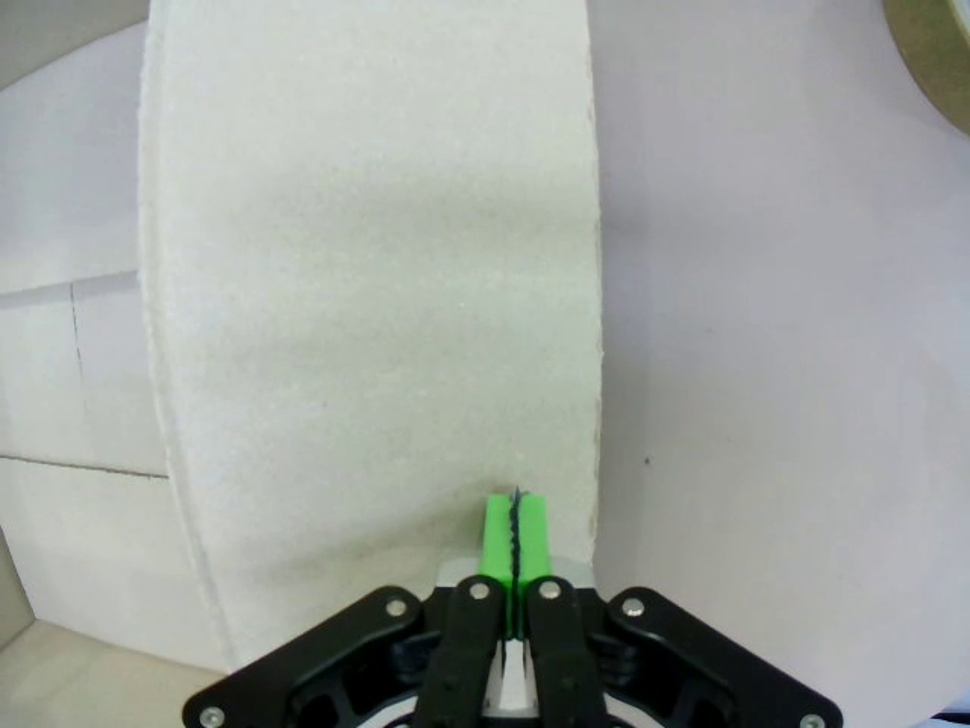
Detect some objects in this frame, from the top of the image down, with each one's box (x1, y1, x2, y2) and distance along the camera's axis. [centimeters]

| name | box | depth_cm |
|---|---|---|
| white cloth | [141, 0, 600, 666] | 14.6 |
| white cloth | [591, 0, 970, 728] | 19.1 |

